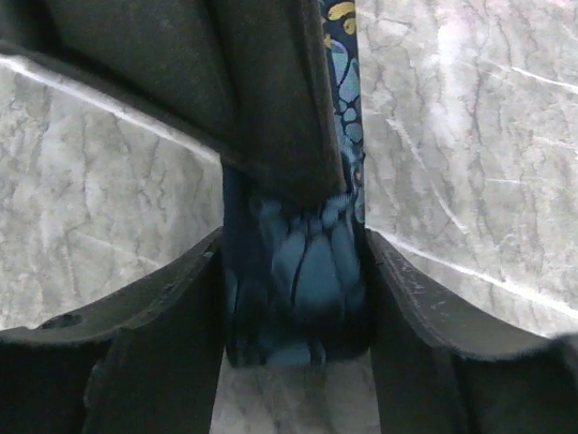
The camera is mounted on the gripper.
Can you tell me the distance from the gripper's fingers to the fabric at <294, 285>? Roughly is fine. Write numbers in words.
Four centimetres.
